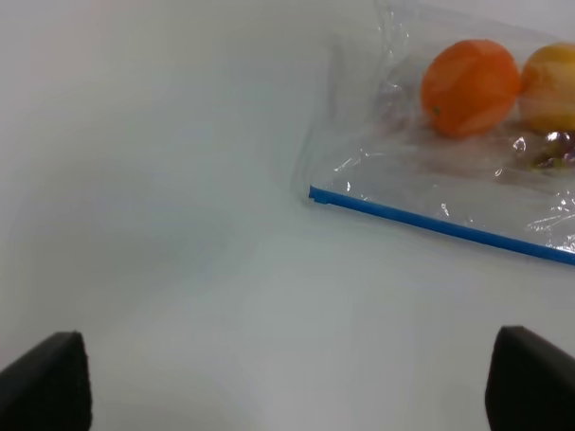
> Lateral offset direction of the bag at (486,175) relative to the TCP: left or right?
right
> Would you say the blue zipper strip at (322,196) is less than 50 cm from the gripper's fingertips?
Yep
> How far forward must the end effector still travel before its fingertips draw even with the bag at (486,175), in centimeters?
34.5 cm more.
